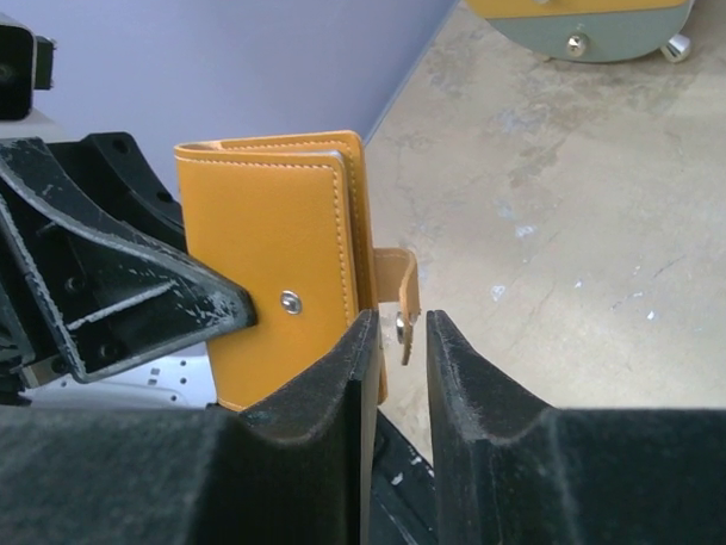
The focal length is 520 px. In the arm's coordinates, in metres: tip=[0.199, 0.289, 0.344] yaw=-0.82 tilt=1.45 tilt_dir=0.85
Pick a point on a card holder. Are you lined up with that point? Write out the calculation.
Card holder: at (273, 190)
Spot straight below the gripper: (681, 464)
Offset right in the picture ≈ -0.031 m
Offset up in the picture ≈ 0.044 m
Picture right, in the arm's axes = (cos(yaw), sin(yaw)) = (cos(-0.82), sin(-0.82)) = (0.682, -0.731)
Picture up, in the arm's axes = (-sin(yaw), cos(yaw)) = (0.731, 0.682)
Move = offset right × picture right + offset up × picture up = -0.031 × (0.682, -0.731) + 0.044 × (0.731, 0.682) = (0.011, 0.053) m
Goal = tip + move = (0.199, 0.289) + (0.011, 0.053) = (0.210, 0.342) m
Distance to move = √(0.011² + 0.053²) = 0.054 m
Lined up (within 0.02 m)? 0.054 ≥ 0.02, so no
